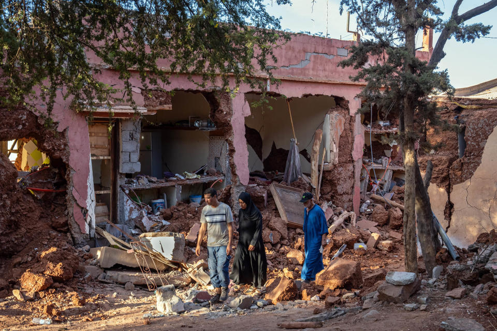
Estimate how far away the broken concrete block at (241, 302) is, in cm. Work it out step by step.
Endpoints: (228, 303), (251, 305)
Physical span ~ 33.5 cm
Span in pixels = sqrt((251 - 228)**2 + (305 - 303)**2) = 23 px
Focal length ~ 440 px
Depth = focal length * physical span / span in pixels = 440 * 33.5 / 23 = 640.9 cm
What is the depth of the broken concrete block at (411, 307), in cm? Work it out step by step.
Endpoints: (403, 307), (418, 306)
Physical span ~ 16.7 cm
Span in pixels = sqrt((418 - 403)**2 + (307 - 306)**2) = 15 px
Depth = focal length * physical span / span in pixels = 440 * 16.7 / 15 = 489.9 cm
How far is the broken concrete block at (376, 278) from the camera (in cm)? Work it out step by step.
Endpoints: (362, 284), (386, 271)
Physical span ~ 40.3 cm
Span in pixels = sqrt((386 - 362)**2 + (284 - 271)**2) = 27 px
Depth = focal length * physical span / span in pixels = 440 * 40.3 / 27 = 656.7 cm
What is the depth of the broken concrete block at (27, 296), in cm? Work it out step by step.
Endpoints: (20, 291), (36, 293)
Physical span ~ 25.4 cm
Span in pixels = sqrt((36 - 20)**2 + (293 - 291)**2) = 16 px
Depth = focal length * physical span / span in pixels = 440 * 25.4 / 16 = 698.5 cm
